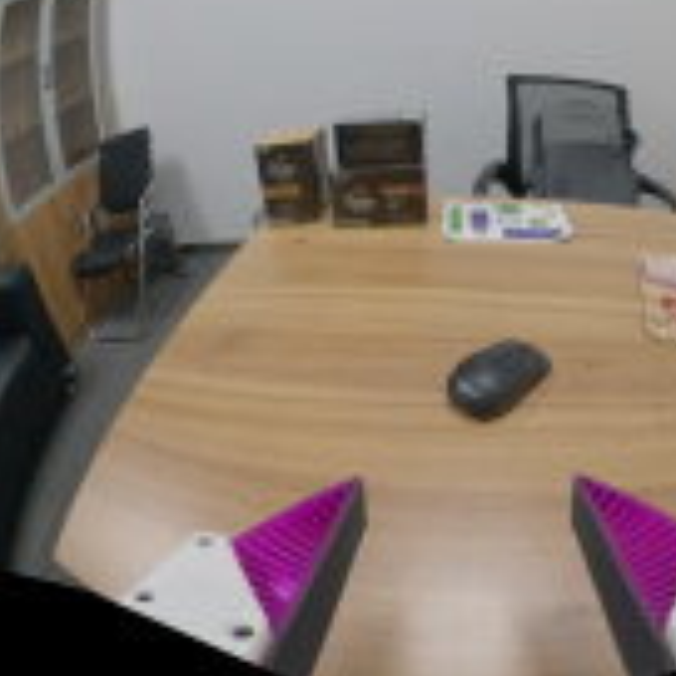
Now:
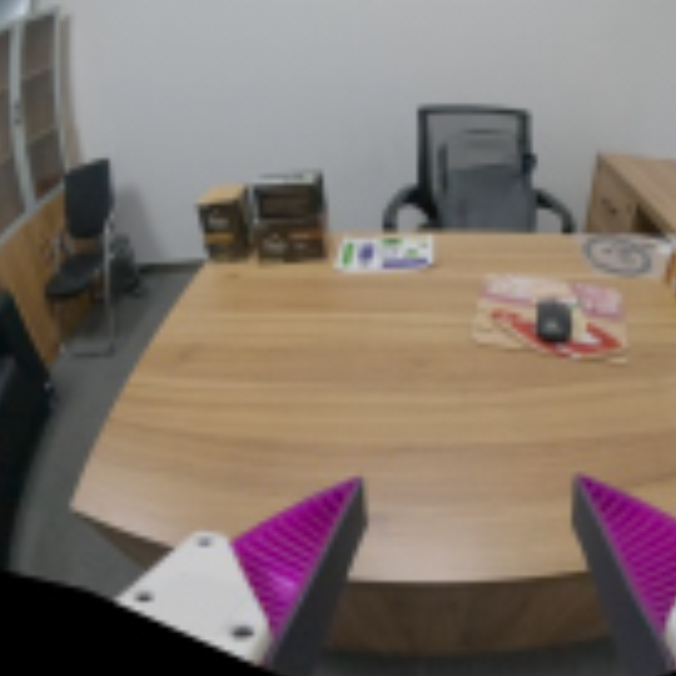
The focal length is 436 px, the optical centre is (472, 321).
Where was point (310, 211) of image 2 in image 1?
[411, 158]
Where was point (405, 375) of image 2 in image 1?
[572, 380]
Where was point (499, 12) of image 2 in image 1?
out of view
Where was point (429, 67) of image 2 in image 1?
[512, 38]
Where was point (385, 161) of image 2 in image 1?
[461, 138]
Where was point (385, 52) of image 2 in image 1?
[463, 19]
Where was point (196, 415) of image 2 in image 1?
[245, 434]
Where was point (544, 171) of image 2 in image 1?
[631, 157]
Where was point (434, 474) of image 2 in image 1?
hidden
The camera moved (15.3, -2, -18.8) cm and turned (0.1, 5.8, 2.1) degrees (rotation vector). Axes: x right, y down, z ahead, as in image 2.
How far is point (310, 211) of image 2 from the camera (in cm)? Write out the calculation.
Same point in image 1: (411, 158)
Lens distortion: too large to triangulate
Estimated depth ≈ 78.1 cm
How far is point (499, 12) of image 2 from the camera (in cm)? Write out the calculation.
Same point in image 1: out of view, so can't triangulate
Estimated depth ≈ 152.1 cm
